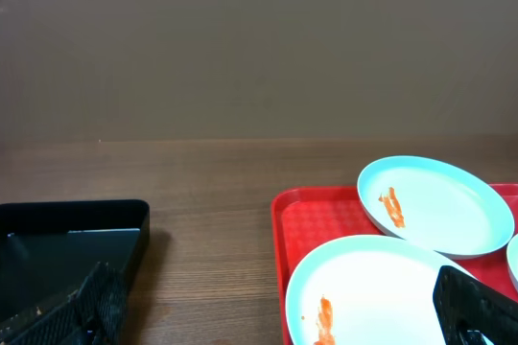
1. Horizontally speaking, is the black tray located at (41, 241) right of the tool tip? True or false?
false
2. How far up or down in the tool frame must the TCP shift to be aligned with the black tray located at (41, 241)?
down: 14.7 centimetres
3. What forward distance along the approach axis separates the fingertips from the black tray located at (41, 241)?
20.4 centimetres
